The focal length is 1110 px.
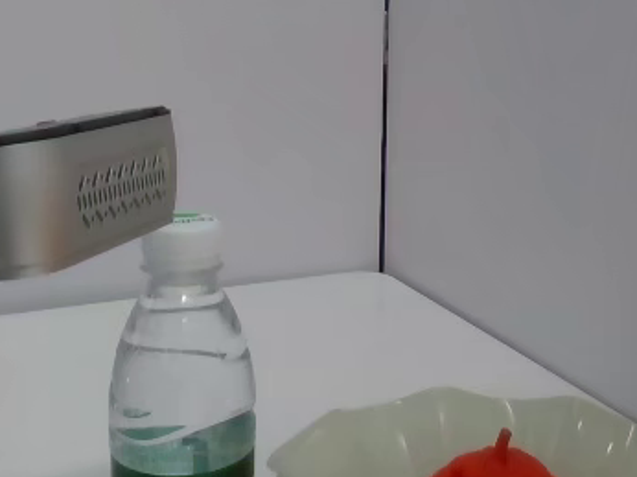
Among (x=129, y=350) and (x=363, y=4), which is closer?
(x=129, y=350)

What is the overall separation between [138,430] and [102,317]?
0.429 metres

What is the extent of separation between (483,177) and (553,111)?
4.11 inches

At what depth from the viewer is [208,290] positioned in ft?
1.486

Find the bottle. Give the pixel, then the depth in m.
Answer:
(183, 420), 0.447 m

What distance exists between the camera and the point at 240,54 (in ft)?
2.927

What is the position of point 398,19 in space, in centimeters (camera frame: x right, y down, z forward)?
(6.6, -18.2, 91.5)

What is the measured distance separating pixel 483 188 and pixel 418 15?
0.519ft

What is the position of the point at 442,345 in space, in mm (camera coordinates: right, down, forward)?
(91, 78, 817)

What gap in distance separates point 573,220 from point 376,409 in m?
0.229

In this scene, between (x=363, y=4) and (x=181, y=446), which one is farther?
(x=363, y=4)

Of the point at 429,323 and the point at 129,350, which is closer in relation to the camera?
the point at 129,350

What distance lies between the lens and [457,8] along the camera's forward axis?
2.714 feet

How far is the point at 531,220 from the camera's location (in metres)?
0.771

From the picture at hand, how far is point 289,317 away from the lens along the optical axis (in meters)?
0.871

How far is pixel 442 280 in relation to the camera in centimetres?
89.8

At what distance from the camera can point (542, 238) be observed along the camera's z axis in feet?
2.501

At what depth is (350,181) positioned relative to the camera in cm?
96.3
